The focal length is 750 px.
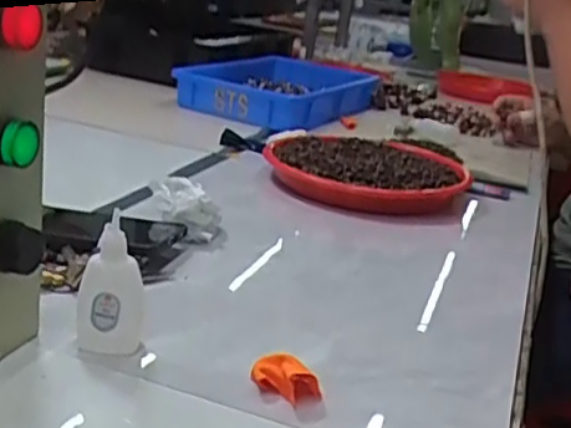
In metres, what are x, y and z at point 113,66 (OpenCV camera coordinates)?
(-0.352, -0.303, 1.528)

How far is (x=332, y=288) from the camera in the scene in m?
0.628

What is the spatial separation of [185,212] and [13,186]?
0.868 ft

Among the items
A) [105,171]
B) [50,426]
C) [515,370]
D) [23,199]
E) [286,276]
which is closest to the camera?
[50,426]

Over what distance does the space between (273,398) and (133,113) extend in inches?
34.49

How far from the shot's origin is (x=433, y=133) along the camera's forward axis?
1.305 m

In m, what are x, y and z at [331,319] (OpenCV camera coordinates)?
(0.036, 0.081, 0.578)

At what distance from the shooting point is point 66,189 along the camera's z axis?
1142 mm

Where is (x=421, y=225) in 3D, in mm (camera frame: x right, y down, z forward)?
(151, 13, 833)

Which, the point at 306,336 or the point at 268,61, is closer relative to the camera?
the point at 306,336

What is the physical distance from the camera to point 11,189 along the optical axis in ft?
1.478

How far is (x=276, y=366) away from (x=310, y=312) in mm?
119

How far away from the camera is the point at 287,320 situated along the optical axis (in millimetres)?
579

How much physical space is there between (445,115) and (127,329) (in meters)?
1.134

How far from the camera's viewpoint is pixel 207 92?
1289mm

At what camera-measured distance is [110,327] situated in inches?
19.50

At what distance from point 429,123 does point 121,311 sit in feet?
3.109

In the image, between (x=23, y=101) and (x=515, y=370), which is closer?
(x=23, y=101)

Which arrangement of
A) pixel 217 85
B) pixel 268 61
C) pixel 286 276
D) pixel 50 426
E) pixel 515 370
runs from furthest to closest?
pixel 268 61 → pixel 217 85 → pixel 286 276 → pixel 515 370 → pixel 50 426

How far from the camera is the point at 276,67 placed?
1.641 metres

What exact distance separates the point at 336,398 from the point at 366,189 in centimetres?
40.8

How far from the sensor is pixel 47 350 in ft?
1.631

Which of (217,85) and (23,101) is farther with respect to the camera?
(217,85)
